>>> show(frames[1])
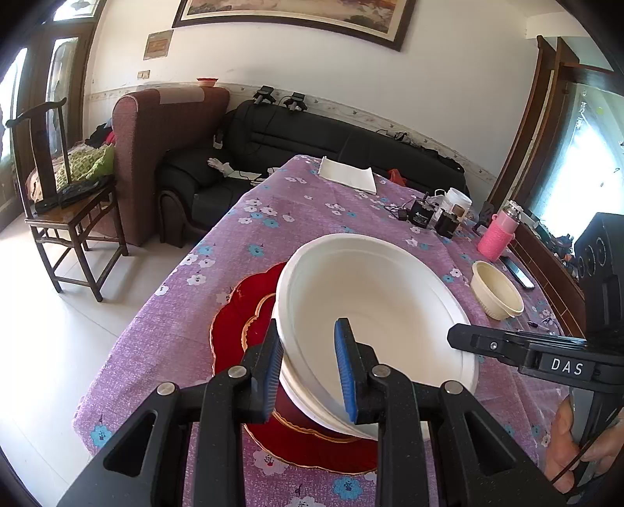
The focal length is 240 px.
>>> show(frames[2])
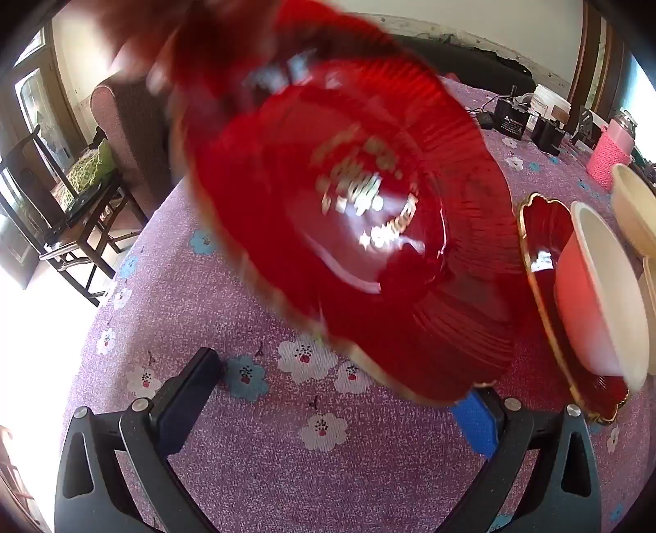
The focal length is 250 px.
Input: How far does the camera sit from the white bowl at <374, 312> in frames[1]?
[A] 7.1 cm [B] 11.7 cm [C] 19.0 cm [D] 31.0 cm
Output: C
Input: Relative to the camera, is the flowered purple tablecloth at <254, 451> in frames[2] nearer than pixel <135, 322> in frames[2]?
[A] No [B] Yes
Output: B
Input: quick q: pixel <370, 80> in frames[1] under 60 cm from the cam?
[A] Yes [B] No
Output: B
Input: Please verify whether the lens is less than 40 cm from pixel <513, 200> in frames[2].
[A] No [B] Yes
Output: B
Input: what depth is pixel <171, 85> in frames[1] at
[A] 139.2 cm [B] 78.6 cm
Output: A
